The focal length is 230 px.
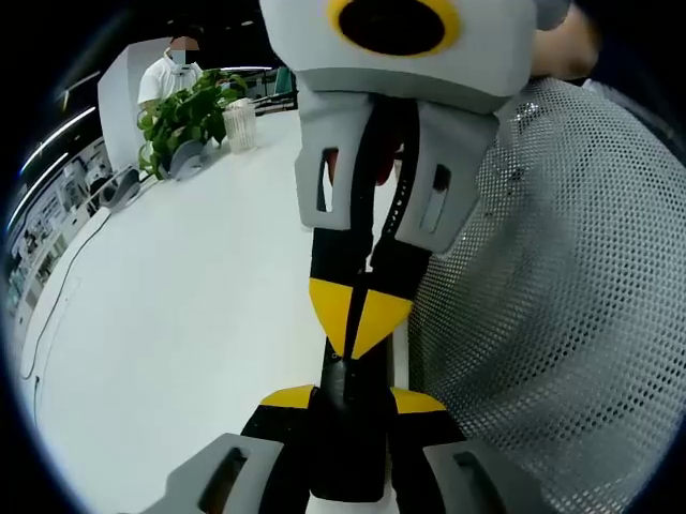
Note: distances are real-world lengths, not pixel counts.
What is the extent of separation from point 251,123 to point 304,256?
17.95 inches

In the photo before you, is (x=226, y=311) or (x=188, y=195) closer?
(x=226, y=311)

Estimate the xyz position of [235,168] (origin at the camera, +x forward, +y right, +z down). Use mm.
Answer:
(381, -247, -225)

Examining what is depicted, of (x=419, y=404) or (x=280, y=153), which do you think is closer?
(x=419, y=404)

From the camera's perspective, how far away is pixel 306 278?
184 millimetres

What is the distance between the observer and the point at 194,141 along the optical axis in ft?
1.175

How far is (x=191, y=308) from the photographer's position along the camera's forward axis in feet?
0.525

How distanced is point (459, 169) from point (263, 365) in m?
0.154

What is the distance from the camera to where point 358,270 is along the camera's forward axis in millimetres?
102

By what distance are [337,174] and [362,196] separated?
0.015 meters

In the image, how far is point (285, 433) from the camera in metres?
0.063

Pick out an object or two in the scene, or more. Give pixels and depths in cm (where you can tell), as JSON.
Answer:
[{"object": "pale ribbed cup", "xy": [242, 124], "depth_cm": 39.3}, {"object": "leafy green plant", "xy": [184, 118]}, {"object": "remote control", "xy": [348, 423], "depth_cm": 9.9}]

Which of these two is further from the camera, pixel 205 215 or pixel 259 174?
pixel 259 174

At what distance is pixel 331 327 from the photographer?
11.7 centimetres

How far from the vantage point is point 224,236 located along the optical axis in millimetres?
227

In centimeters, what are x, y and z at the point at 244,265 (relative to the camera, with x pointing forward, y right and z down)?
(19.6, -10.4, -1.2)

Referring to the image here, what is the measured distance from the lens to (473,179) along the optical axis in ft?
0.244

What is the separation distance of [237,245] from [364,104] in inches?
7.68
